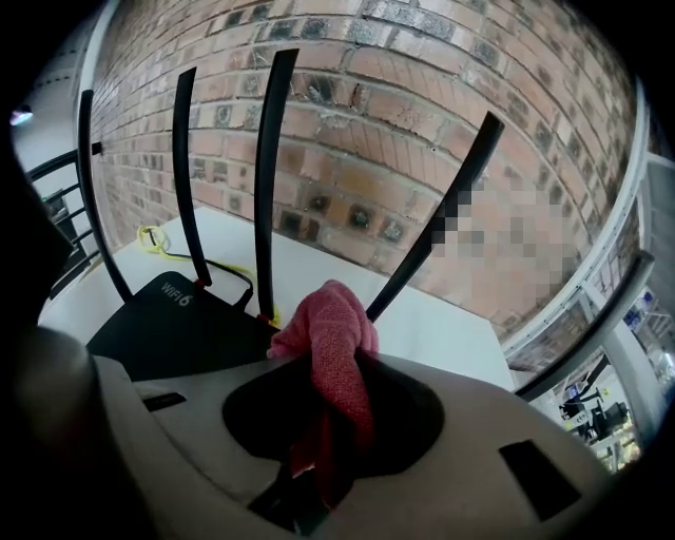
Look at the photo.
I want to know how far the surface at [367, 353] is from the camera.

9.3 centimeters

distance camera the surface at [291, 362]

8.2 centimeters

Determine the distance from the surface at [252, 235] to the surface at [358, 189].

21.8 centimeters

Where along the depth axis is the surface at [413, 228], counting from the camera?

26.1 centimeters

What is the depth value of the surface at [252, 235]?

29.1 centimeters

